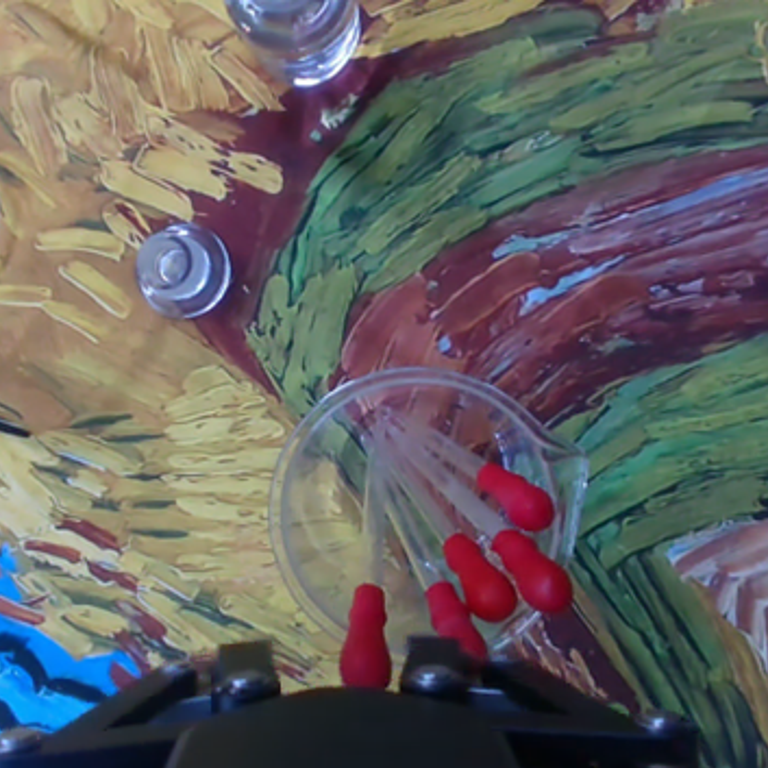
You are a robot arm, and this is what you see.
<question>Does the width of the vial near x=183, y=257 exceed 2 cm?</question>
<answer>yes</answer>
